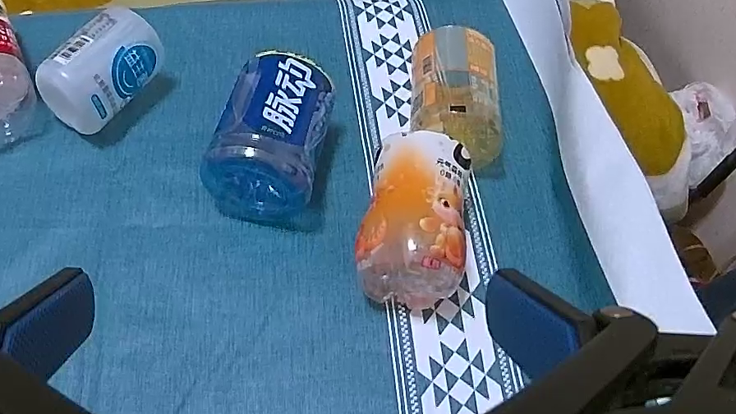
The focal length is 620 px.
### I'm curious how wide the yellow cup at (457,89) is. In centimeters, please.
The estimated width of the yellow cup at (457,89) is 5 centimeters.

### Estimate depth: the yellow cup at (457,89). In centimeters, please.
The camera sees the yellow cup at (457,89) at a depth of 36 centimeters.

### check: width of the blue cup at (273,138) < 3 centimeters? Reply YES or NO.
NO

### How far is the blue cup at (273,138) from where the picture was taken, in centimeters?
The range from the camera to the blue cup at (273,138) is 34 centimeters.

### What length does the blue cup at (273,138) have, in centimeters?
The actual length of the blue cup at (273,138) is close to 10 centimeters.

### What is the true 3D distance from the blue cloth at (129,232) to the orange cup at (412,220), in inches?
The segment joining the blue cloth at (129,232) and the orange cup at (412,220) has a length of 7 inches.

